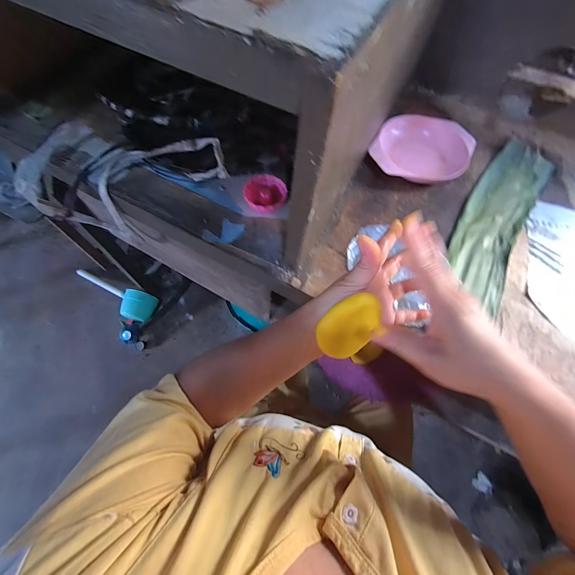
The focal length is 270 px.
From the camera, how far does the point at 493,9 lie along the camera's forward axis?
0.468 metres

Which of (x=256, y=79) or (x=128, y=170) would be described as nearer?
(x=256, y=79)

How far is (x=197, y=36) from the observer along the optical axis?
0.177 meters

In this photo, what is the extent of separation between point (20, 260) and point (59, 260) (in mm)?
146

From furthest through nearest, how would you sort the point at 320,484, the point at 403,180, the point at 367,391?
the point at 367,391, the point at 403,180, the point at 320,484

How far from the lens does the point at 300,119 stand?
19.0 cm

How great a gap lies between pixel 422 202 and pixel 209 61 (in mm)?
371

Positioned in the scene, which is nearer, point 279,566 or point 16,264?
point 279,566

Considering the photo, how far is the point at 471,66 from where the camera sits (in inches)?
20.66

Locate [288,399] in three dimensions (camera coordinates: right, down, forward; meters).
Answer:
(0.002, 0.229, 0.563)

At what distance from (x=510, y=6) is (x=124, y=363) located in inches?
53.14

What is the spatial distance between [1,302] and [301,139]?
1434 millimetres

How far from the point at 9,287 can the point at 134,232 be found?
42.14 inches

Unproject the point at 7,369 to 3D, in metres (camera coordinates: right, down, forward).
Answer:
(-1.031, 0.301, 1.008)

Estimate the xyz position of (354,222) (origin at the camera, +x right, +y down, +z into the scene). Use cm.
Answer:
(10.0, -9.7, 41.2)

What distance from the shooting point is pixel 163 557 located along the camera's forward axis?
0.520ft

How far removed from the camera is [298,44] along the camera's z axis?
164 millimetres

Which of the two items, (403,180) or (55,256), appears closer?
(403,180)

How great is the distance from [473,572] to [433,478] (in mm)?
889

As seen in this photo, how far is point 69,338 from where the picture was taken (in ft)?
3.554

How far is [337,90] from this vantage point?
16.2 cm

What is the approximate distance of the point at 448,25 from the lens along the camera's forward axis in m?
0.494

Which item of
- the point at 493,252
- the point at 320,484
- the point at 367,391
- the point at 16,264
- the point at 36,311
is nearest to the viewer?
the point at 320,484
